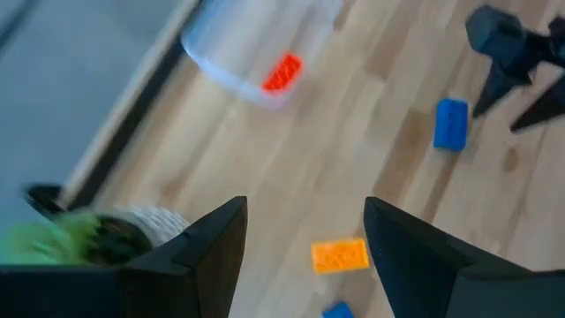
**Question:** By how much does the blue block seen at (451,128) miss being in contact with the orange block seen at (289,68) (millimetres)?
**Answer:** 187

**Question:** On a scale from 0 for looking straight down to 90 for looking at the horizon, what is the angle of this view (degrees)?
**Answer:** 11

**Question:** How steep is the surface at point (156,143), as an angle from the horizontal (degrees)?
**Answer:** 0

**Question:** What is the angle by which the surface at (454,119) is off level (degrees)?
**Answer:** 2

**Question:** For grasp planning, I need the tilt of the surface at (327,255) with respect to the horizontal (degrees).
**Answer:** 3

